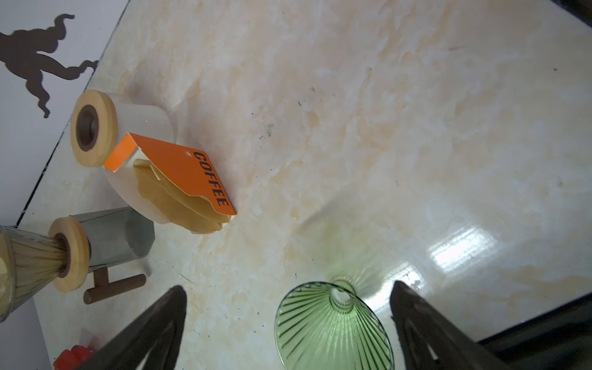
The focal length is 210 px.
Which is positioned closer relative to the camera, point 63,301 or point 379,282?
point 379,282

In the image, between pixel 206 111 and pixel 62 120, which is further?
pixel 62 120

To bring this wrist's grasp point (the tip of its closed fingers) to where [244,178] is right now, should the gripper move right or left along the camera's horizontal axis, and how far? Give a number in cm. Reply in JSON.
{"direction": "left", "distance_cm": 6.0}

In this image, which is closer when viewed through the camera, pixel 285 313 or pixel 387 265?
pixel 285 313

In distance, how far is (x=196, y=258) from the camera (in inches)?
13.15

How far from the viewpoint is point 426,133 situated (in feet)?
0.676

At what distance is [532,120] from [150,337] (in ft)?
0.956

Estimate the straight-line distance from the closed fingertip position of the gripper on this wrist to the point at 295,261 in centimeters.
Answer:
17.7

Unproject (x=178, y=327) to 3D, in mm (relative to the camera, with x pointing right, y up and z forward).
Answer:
(-46, -61, 88)

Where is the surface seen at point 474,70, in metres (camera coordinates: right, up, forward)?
(0.173, 0.090, 0.191)

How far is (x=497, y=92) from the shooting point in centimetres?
18.4

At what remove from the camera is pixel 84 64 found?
483 mm

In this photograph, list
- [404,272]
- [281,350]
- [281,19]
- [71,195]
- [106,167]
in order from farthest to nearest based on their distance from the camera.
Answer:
[71,195] > [281,19] > [106,167] > [404,272] > [281,350]

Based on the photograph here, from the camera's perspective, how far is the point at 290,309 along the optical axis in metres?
0.188

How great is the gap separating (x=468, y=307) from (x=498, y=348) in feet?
0.108

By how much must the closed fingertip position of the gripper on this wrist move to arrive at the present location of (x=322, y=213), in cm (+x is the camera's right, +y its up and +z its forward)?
(4.4, 0.8, 15.5)

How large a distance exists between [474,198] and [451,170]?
30 millimetres

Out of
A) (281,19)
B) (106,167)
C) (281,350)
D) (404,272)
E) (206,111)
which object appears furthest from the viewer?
(206,111)

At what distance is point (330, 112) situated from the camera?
9.67 inches

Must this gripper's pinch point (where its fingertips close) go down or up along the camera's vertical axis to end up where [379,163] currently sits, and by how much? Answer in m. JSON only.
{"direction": "up", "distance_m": 0.063}

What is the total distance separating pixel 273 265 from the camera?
27.6 centimetres

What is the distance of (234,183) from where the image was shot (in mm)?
301

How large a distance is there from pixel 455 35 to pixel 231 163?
0.286m

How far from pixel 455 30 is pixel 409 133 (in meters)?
0.097

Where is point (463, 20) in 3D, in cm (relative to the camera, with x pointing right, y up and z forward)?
(16.6, 13.6, 19.4)

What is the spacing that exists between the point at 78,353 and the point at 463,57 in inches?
31.67

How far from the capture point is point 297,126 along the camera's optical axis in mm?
263
